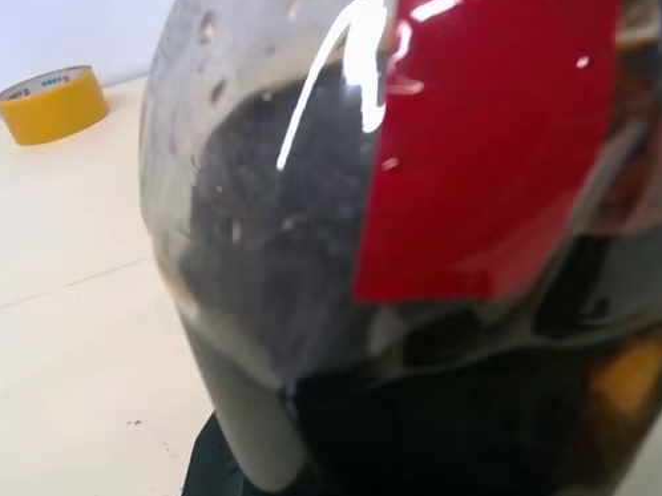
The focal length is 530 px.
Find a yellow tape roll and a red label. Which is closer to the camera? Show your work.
Yellow tape roll: at (56, 104), depth ≈ 42.0 cm
Red label: at (499, 85), depth ≈ 9.0 cm
Comparison: 9.0 < 42.0
Closer: red label
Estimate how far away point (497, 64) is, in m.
0.091
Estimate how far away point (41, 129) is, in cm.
42.3
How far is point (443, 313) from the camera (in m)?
0.084
